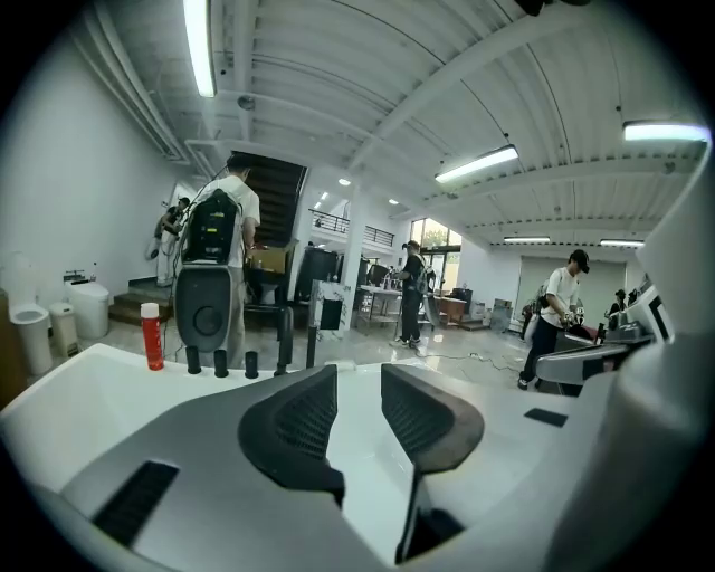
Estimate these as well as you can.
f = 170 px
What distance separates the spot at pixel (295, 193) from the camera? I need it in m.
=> The spot at pixel (295, 193) sits about 3.634 m away.
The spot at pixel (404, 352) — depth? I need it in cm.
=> The depth is 272.4 cm.
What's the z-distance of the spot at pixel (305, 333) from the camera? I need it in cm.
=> Maybe 282.5 cm.
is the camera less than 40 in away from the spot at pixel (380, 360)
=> no
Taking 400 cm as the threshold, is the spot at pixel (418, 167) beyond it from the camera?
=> no
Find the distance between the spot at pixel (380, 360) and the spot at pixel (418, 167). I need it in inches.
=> Around 141.8 in, point to point.
